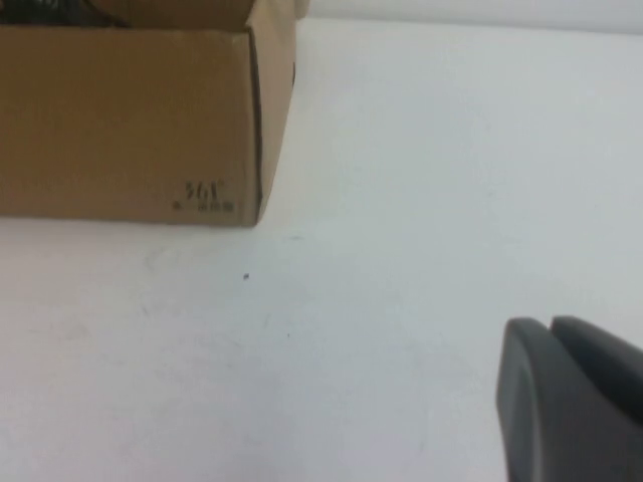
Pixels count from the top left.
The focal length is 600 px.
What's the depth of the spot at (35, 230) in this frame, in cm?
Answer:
38.4
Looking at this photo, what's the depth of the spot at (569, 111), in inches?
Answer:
21.5
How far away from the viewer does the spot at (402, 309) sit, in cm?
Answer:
33.3
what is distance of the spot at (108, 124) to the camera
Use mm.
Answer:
341
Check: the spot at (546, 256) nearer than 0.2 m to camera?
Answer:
no
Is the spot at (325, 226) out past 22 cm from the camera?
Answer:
yes
